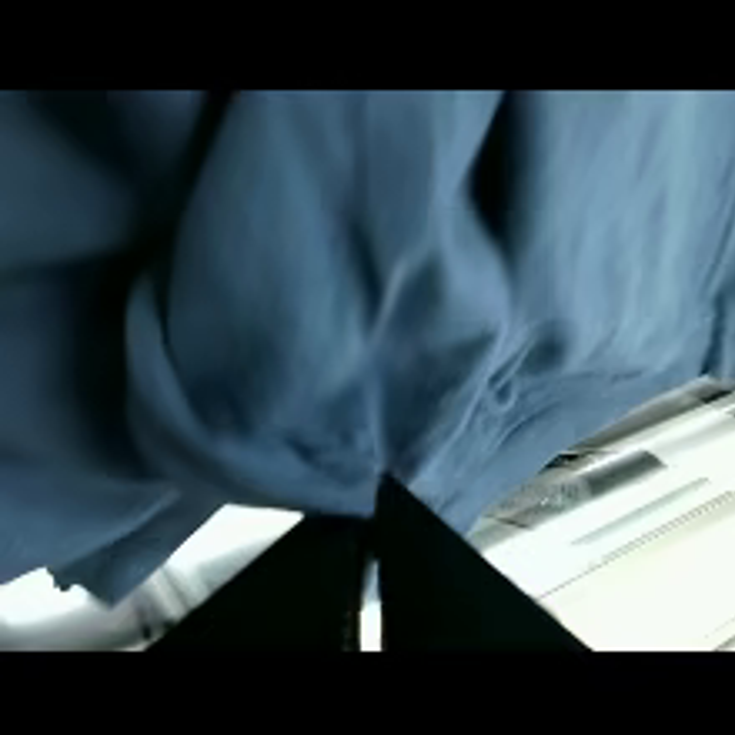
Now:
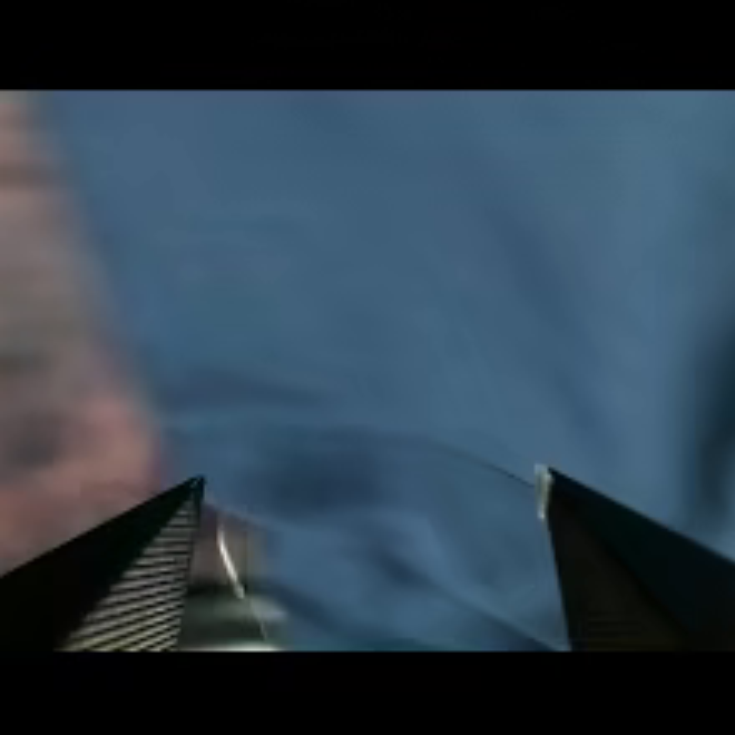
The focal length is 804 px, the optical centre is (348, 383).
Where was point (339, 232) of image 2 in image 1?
out of view
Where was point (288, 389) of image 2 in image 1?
out of view
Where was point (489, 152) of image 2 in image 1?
out of view
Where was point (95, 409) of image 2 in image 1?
out of view
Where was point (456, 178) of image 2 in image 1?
out of view
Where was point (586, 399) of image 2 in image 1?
out of view
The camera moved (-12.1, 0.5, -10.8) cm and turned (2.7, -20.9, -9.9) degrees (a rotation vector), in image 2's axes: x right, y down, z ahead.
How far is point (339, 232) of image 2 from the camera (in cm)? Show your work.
Match in image 1: out of view, so can't triangulate
Estimated depth ≈ 24.7 cm
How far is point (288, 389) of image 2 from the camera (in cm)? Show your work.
Match in image 1: out of view, so can't triangulate
Estimated depth ≈ 26.6 cm
